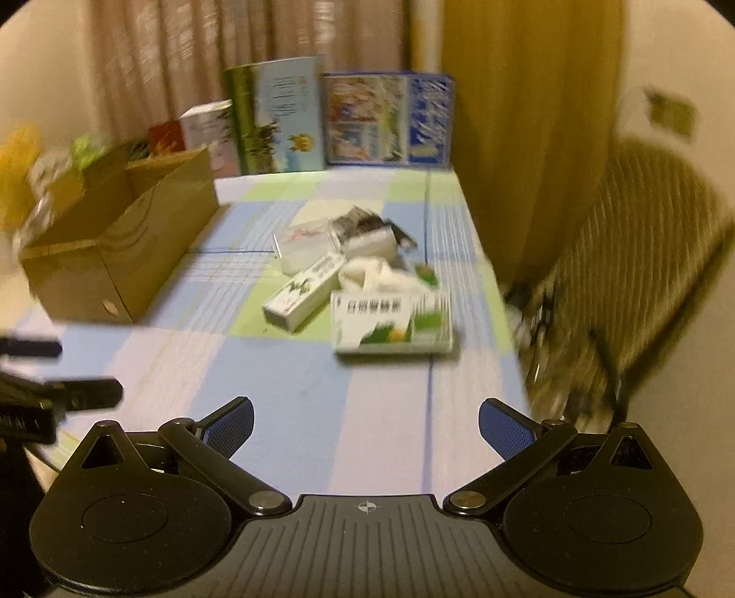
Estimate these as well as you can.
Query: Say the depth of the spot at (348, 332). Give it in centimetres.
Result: Approximately 32.3 centimetres.
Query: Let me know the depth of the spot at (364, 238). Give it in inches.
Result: 16.7 inches or so.
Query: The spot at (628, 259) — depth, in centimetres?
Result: It's about 60.2 centimetres away.
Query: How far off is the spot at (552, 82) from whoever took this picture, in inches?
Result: Somewhere near 24.5 inches.
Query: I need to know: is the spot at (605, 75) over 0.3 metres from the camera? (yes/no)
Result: yes
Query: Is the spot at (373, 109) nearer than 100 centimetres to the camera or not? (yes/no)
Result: yes
